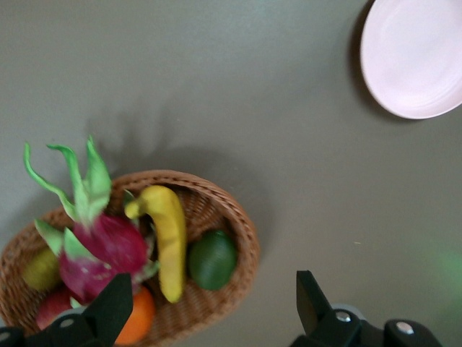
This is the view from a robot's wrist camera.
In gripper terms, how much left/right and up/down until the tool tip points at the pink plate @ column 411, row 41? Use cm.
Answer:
right 25.4 / up 21.3
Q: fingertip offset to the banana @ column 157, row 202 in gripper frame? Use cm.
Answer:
left 7.2 / up 1.2 / forward 15.2
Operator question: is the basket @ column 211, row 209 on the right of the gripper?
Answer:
No.
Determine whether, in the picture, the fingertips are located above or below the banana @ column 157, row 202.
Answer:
Below.
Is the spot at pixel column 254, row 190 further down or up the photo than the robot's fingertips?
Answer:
Up.
